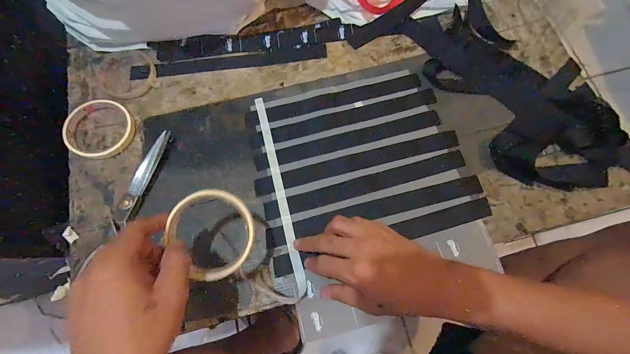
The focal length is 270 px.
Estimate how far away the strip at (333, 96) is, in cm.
41.5
